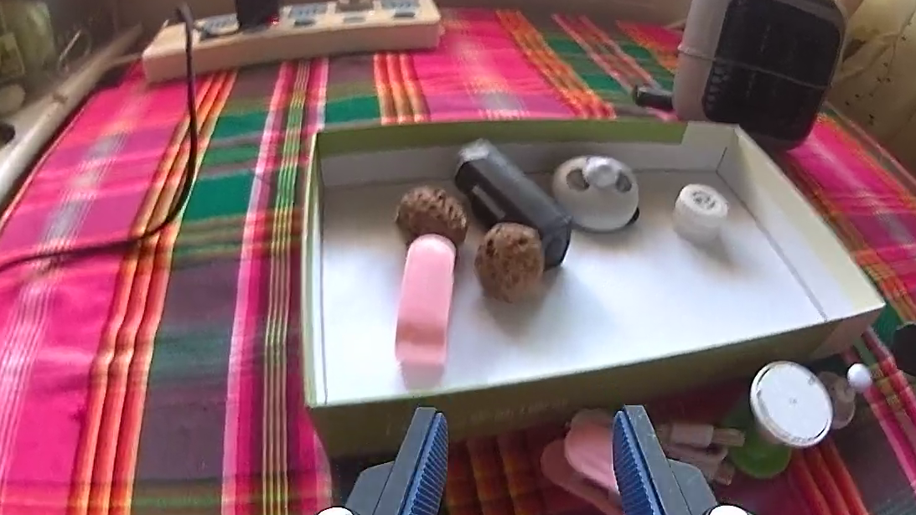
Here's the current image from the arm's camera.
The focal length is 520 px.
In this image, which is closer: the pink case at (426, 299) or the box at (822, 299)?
pink case
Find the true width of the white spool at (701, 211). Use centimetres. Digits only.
2.7
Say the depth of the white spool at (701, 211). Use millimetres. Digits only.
245
